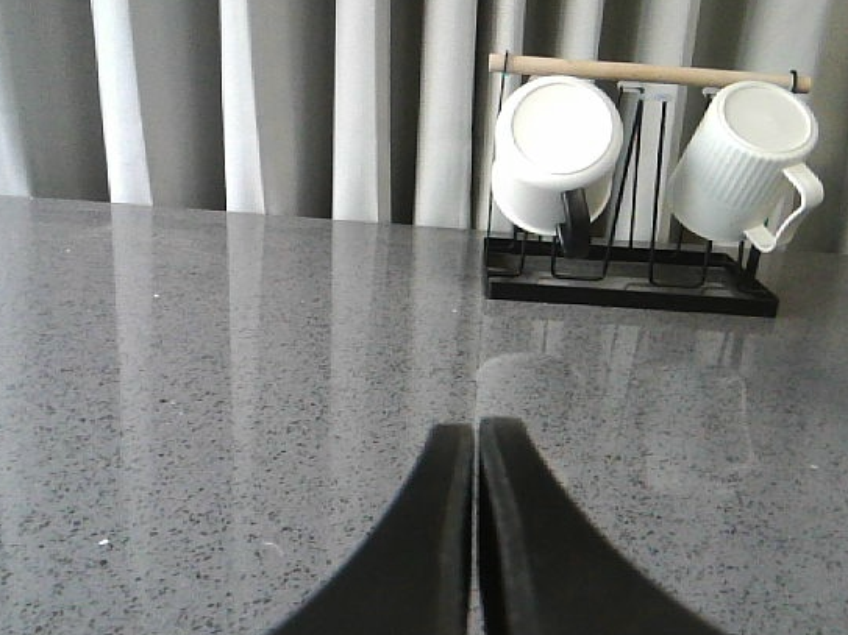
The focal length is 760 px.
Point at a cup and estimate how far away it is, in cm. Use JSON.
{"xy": [755, 139], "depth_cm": 52.3}
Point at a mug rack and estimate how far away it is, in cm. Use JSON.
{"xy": [650, 275], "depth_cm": 62.4}
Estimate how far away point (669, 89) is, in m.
0.724
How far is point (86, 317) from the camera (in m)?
0.495
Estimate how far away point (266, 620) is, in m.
0.262
